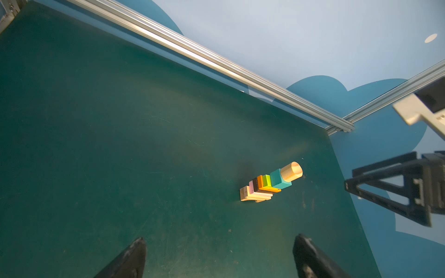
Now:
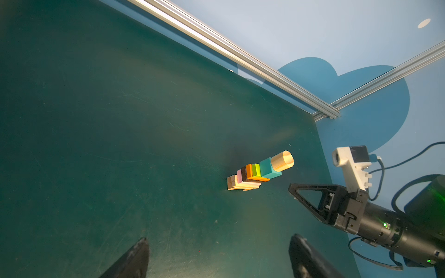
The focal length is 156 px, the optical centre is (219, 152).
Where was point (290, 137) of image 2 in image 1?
[303, 151]
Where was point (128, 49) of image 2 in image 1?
[154, 79]
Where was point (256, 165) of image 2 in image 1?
[267, 176]
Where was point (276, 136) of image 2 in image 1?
[288, 150]
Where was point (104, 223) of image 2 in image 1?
[132, 225]
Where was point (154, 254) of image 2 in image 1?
[173, 257]
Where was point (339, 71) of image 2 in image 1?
[348, 87]
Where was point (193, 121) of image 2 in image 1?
[208, 137]
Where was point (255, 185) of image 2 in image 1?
[267, 196]
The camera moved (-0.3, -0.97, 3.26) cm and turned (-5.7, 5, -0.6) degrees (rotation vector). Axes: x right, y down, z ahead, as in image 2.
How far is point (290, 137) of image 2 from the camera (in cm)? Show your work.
Match in image 1: (303, 151)
Lens distortion: small
Corrected for the turn = (303, 151) rotated by (5.7, -5, 0.6) degrees = (287, 137)
Parallax in x = 287 - 290 = -3 px, too small to triangulate
Estimated depth ≈ 63.1 cm
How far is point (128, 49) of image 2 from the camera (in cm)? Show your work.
Match in image 1: (154, 79)
Lens distortion: small, but non-square pixels can throw off triangulation
Estimated depth ≈ 35.3 cm
